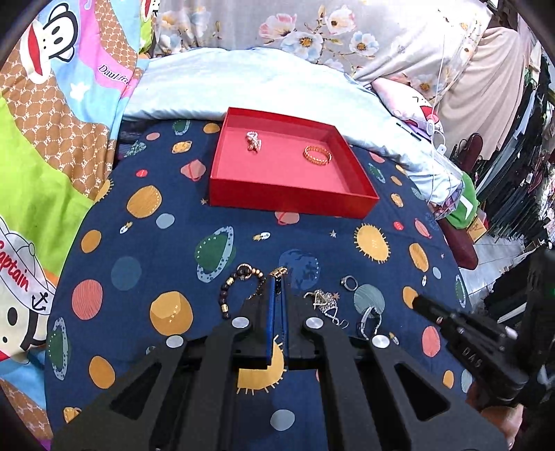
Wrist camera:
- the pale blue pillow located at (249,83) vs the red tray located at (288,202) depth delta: 26.2cm
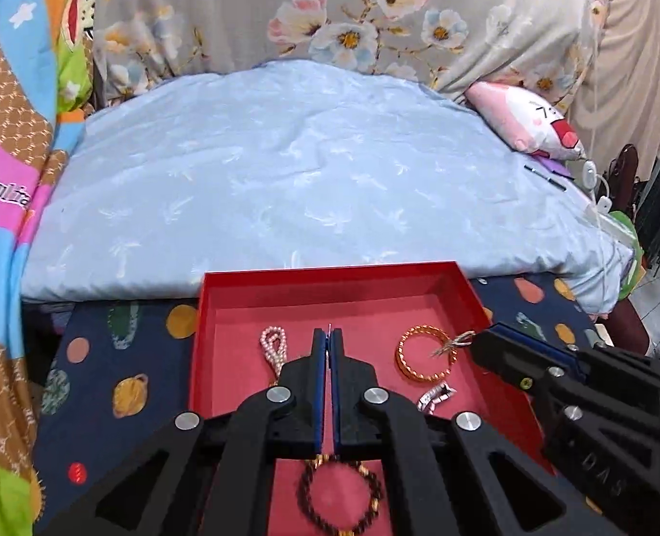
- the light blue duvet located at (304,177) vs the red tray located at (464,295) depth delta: 11.5cm
